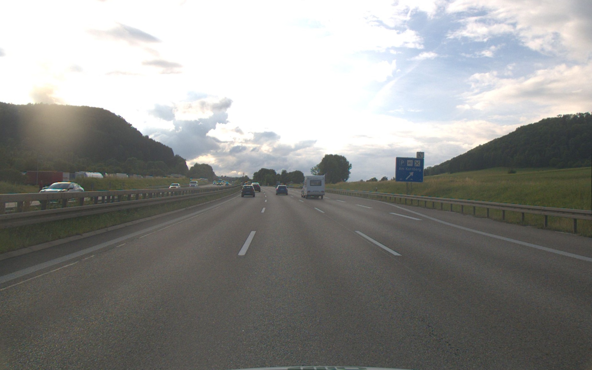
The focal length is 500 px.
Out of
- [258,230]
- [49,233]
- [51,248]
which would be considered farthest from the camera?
[258,230]

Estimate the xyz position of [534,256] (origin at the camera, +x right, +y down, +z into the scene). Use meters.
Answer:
(5.11, 1.55, 10.92)

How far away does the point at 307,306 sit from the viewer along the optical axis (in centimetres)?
638

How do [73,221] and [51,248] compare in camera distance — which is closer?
[51,248]

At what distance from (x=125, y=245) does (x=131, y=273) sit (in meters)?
4.36

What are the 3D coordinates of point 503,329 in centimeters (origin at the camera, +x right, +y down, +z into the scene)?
(217, 151, 534)

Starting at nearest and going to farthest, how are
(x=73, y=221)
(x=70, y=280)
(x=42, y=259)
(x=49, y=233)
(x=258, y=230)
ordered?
(x=70, y=280) < (x=42, y=259) < (x=49, y=233) < (x=73, y=221) < (x=258, y=230)

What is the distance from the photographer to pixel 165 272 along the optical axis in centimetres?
898

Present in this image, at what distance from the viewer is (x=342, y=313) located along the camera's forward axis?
6.01m

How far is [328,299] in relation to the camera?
22.2ft

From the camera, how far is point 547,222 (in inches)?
753

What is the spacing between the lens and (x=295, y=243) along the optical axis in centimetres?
1322

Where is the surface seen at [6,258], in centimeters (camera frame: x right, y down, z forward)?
(-604, 149, 1024)

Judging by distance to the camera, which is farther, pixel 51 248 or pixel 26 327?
pixel 51 248

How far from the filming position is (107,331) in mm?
5253

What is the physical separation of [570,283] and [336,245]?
19.5ft

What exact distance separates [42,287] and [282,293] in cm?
372

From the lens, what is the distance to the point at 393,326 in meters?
5.48

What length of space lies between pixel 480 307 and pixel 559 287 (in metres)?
2.13

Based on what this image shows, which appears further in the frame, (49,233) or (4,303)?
(49,233)

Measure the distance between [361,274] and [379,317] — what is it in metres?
2.90

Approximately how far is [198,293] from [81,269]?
3316 mm

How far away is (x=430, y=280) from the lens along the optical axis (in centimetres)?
813
